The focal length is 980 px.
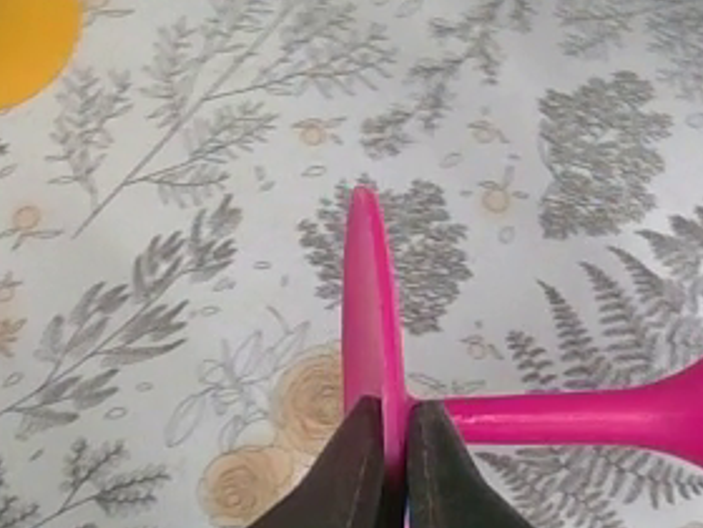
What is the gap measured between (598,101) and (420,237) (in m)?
0.090

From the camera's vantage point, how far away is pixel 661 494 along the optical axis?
0.343 m

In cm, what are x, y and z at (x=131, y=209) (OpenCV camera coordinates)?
(-7.8, -1.9, 35.7)

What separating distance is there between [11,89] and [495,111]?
179 millimetres

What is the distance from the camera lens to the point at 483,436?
15.4 cm

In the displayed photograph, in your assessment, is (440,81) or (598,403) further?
(440,81)

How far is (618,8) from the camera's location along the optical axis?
386 mm

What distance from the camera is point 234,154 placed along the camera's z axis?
0.364 metres

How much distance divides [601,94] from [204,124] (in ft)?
0.499

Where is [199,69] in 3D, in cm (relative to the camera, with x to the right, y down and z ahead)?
(-5.6, -7.2, 37.1)

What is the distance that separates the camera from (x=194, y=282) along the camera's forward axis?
352mm

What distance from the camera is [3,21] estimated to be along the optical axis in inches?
14.52

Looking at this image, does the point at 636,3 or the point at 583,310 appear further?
the point at 636,3

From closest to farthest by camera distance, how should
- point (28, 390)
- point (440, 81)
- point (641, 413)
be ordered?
point (641, 413) < point (28, 390) < point (440, 81)

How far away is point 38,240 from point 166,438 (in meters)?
0.084

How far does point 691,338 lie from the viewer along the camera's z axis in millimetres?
356

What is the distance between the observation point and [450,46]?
1.241 feet

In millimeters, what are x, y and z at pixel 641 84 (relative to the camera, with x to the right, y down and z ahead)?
(114, -70, 379)

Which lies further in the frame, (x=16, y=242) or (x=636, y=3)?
(x=636, y=3)

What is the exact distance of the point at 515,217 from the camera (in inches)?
14.32

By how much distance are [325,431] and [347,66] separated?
0.450 ft

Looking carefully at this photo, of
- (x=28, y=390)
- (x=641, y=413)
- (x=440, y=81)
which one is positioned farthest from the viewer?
(x=440, y=81)

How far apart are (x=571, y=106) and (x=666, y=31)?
2.07 inches
